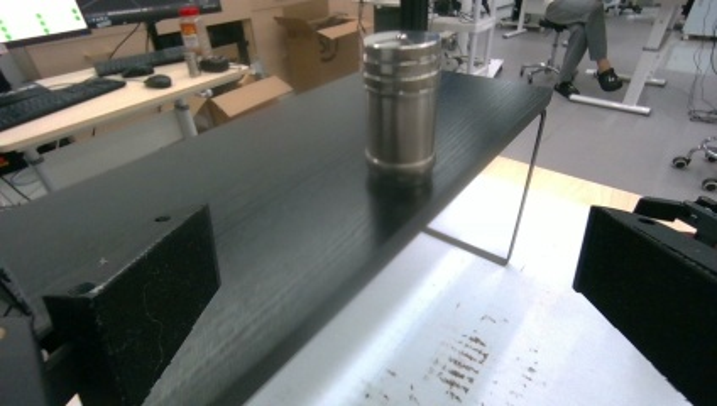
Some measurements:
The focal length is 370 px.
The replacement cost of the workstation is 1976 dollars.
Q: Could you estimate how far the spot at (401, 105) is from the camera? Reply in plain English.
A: 0.6 ft.
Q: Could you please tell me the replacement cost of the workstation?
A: 1976 dollars
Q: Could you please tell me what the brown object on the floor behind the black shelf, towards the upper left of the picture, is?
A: It is an open cardboard box.
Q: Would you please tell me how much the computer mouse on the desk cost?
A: I can't tell from the photo.
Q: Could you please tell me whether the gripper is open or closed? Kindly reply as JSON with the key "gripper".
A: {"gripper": "open"}
